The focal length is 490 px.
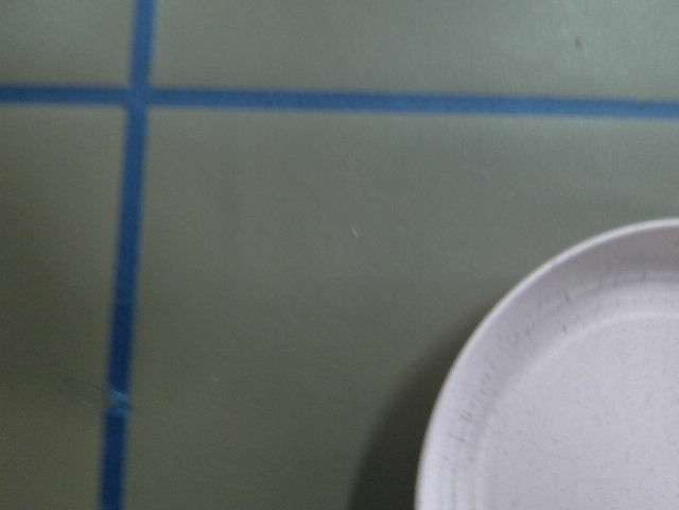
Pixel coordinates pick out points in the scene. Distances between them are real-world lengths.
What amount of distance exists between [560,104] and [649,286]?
3.71 inches

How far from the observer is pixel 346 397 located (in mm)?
222

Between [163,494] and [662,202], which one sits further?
[662,202]

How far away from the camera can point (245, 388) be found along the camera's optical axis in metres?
0.220

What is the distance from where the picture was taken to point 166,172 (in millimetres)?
228

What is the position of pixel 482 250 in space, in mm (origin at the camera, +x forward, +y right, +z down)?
(232, 67, -4)

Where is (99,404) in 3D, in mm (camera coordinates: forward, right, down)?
(218, -107, 65)

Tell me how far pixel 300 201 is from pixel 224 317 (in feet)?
0.207

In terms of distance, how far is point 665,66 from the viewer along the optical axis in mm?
244

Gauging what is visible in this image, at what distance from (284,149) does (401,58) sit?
0.072 meters

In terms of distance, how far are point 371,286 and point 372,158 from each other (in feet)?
0.196

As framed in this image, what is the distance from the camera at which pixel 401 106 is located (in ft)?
0.775

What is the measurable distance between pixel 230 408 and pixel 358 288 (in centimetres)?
7.8

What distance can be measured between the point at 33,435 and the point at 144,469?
0.051 m

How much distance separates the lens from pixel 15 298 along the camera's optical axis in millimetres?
221

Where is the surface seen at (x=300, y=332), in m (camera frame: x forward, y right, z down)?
(0.224, -0.018, 0.034)

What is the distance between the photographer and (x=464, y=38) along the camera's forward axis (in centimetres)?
24.0

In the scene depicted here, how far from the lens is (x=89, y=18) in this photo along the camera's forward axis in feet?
0.763

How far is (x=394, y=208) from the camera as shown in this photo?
23.1 centimetres
